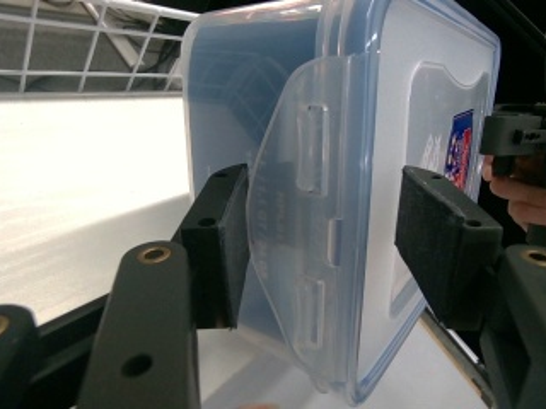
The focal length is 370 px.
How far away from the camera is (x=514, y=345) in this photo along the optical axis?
68 millimetres

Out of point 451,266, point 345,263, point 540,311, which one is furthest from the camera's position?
point 345,263

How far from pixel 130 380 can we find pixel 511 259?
0.069 meters

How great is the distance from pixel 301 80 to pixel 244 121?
3.2 centimetres

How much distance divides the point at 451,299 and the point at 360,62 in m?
0.063

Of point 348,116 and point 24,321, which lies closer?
point 24,321

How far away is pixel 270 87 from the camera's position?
0.116 metres

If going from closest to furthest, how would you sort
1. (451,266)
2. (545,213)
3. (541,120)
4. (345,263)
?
(451,266) < (345,263) < (541,120) < (545,213)

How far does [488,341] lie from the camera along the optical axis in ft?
0.240

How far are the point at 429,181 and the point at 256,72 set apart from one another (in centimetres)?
6.3

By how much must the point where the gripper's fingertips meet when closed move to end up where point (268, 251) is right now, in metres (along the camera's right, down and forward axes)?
(-0.020, 0.010, 0.023)

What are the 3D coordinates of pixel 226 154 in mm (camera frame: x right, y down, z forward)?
(-17, -19, 141)

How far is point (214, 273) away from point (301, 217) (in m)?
0.041

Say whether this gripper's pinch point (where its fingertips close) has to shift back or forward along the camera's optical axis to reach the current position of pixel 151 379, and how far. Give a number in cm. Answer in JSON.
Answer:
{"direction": "back", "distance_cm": 6.2}

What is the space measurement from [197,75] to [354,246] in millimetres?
86

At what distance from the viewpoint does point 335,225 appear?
0.108m

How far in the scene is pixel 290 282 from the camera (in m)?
0.130

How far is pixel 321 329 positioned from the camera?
0.127 meters

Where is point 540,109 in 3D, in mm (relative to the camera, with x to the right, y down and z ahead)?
(201, -71, 263)

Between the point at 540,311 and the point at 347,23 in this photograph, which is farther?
the point at 347,23

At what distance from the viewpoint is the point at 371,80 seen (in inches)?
3.79

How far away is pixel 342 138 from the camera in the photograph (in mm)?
101

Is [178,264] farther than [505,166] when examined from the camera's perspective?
No

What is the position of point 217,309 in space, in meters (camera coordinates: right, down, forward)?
(-0.012, 0.024, 0.085)

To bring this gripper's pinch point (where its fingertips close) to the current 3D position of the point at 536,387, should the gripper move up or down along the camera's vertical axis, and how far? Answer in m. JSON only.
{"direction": "down", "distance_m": 0.022}

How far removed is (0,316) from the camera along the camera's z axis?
6.2cm

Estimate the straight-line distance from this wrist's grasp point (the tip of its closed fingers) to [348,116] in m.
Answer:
0.033
